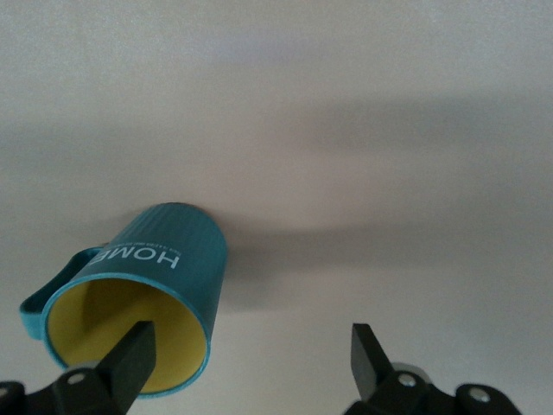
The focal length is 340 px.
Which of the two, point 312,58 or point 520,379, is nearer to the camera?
point 312,58

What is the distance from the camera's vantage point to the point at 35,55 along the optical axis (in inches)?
7.94

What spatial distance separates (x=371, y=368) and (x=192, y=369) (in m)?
0.107

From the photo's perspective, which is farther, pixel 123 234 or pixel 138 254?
pixel 123 234

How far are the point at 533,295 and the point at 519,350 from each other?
2.37 inches

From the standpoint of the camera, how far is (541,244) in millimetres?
253

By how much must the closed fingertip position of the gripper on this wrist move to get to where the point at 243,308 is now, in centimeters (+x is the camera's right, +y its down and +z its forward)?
(-1.8, 2.2, 11.1)

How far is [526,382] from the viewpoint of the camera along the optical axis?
309 millimetres

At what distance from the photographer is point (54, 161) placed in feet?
0.745

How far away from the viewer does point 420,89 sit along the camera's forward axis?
0.688 feet

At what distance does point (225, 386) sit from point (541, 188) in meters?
0.306

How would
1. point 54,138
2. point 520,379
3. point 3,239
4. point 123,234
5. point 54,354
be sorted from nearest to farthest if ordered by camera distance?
point 54,354 < point 123,234 < point 54,138 < point 3,239 < point 520,379

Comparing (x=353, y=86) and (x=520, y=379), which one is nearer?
(x=353, y=86)

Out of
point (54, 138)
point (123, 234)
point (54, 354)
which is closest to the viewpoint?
point (54, 354)

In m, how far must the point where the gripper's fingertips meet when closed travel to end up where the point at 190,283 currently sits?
0.042

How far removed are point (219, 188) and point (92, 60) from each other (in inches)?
4.35

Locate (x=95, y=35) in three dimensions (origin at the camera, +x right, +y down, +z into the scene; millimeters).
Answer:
(-109, -104, 197)

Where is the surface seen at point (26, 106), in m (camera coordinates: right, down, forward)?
(-0.162, -0.066, 0.213)

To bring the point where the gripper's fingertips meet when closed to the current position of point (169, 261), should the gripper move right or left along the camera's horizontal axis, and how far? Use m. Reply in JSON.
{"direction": "left", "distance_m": 0.046}

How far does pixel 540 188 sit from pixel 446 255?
3.12 inches

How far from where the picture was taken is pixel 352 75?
0.677 feet

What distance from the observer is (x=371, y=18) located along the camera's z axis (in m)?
0.194

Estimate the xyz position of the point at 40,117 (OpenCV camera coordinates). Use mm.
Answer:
(-155, -60, 215)

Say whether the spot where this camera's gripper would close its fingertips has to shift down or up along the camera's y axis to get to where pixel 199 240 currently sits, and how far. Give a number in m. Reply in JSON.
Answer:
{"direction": "up", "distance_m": 0.040}

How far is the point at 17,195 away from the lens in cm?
23.6

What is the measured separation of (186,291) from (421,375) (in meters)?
0.110

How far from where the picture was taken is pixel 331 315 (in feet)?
0.913
